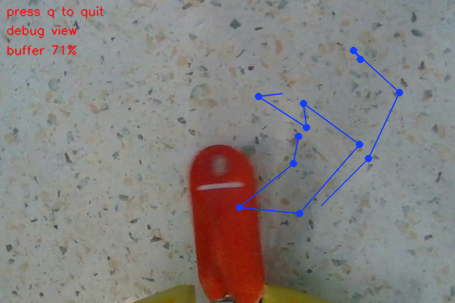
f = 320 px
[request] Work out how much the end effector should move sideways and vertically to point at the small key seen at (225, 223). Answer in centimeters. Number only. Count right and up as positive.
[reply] (-0.1, 2.5)
